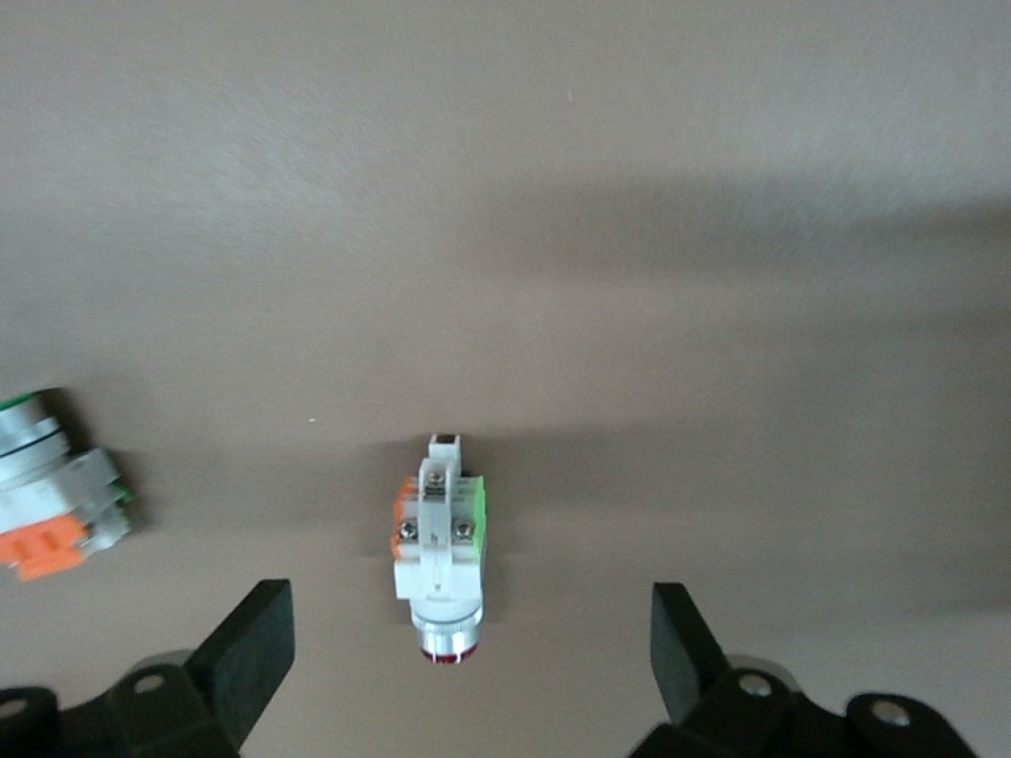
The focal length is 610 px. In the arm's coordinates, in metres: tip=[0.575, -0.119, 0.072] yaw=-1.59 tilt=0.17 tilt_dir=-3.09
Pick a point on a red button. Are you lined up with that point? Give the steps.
Red button: pixel (441, 548)
Where the gripper would land: (478, 531)
Gap right in the image ≈ -0.012 m
Gap up in the image ≈ -0.003 m
Image right, in the arm's axes = (cos(yaw), sin(yaw)) = (cos(-1.59), sin(-1.59)) = (-0.019, -1.000)
Image up, in the arm's axes = (-sin(yaw), cos(yaw)) = (1.000, -0.019)
Move = gap right × image right + gap up × image up = -0.012 × (-0.019, -1.000) + (-0.003) × (1.000, -0.019) = (-0.003, 0.012) m
Goal = tip + move = (0.575, -0.119) + (-0.003, 0.012) = (0.572, -0.107) m
Distance to move = √((-0.003)² + 0.012²) = 0.012 m
Lined up (within 0.02 m)? 0.012 < 0.02, so yes
